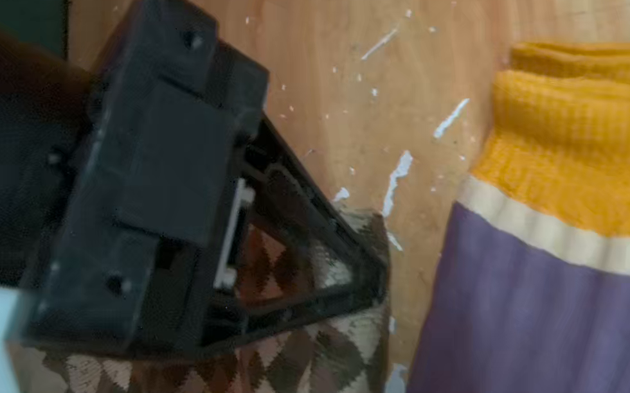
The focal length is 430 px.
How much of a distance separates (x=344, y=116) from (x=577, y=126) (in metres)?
0.109

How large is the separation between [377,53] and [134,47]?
128 millimetres

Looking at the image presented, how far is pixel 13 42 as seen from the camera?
0.367 ft

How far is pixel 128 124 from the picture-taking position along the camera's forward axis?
0.091 m

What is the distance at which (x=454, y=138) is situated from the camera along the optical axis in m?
0.169

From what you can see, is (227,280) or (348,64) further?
(348,64)

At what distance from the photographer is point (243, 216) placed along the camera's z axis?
13.4 centimetres

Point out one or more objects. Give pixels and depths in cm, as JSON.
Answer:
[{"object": "ribbed purple sock", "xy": [548, 345], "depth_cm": 12.2}, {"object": "beige argyle sock", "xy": [294, 385], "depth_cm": 17.6}, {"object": "mustard-yellow cuff", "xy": [614, 144], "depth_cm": 11.7}]

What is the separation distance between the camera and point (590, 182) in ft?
0.403

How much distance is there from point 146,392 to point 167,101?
0.197 meters

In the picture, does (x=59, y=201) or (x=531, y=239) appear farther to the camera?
(x=531, y=239)

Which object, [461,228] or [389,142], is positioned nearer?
[461,228]

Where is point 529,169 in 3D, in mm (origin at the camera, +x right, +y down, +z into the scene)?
(73, -9, 138)

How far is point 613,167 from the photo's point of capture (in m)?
0.118

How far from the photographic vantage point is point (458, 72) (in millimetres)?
173

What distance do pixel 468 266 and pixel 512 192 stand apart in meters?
0.029

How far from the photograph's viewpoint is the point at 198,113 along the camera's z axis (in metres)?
0.098

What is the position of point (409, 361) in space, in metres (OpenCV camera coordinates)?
(0.037, 0.062, 0.165)
